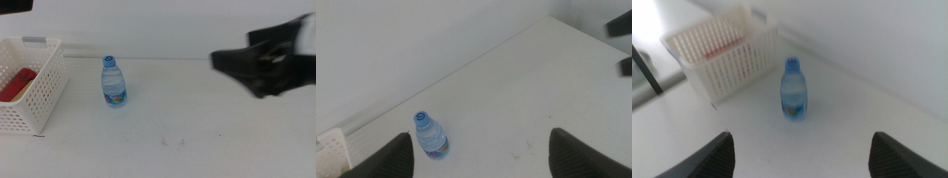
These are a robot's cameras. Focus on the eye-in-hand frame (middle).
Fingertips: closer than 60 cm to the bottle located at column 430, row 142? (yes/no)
yes
